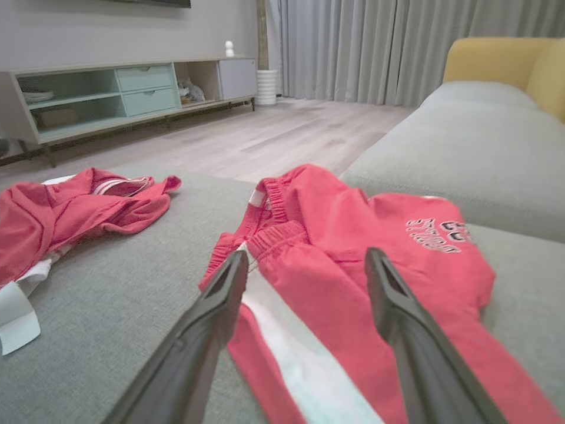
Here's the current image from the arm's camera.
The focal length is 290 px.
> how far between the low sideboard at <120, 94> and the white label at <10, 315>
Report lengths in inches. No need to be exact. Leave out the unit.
80
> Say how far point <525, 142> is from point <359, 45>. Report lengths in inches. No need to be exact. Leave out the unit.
118
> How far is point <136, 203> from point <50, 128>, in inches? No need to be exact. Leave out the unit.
76
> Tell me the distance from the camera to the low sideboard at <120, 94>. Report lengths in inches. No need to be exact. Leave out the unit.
75
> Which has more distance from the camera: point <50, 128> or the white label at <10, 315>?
point <50, 128>
